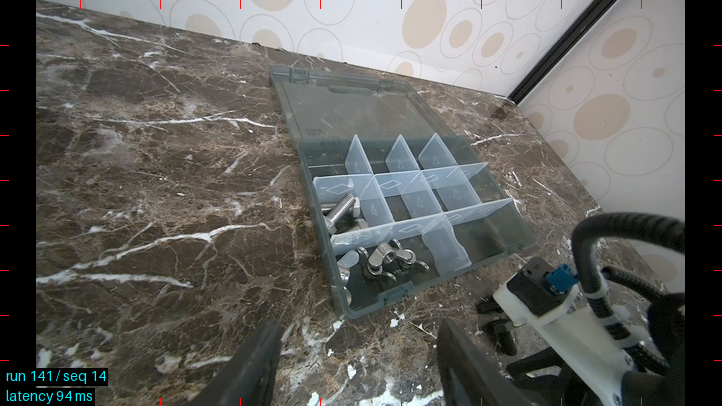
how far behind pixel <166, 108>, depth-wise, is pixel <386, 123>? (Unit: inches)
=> Roughly 5.4 inches.
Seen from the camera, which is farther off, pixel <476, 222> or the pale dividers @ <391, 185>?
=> Pixel <476, 222>.
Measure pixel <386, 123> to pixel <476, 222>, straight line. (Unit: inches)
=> Roughly 9.0 inches.
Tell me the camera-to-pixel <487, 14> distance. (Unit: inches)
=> Roughly 21.5 inches.
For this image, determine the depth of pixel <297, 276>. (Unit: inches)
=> Roughly 9.5 inches.
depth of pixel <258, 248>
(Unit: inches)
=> Roughly 9.6 inches.
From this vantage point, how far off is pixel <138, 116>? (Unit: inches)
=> Roughly 11.0 inches.
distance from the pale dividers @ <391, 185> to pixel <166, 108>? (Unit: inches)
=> Roughly 12.2 inches.
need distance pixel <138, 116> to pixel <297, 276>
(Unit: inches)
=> Roughly 10.7 inches.
